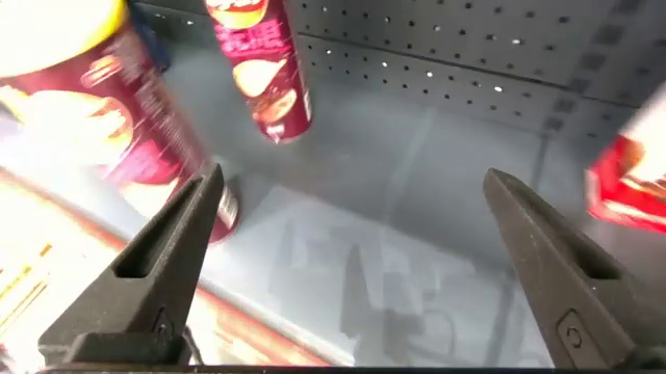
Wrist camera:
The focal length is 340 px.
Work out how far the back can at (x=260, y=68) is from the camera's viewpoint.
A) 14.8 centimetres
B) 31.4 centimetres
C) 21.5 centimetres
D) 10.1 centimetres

B

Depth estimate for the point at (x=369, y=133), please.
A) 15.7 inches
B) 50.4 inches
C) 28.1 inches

A

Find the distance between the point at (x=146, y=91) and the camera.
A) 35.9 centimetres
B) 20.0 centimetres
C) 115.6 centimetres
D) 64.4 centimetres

B

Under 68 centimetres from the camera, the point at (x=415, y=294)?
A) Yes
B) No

A

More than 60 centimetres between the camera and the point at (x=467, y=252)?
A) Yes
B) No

B

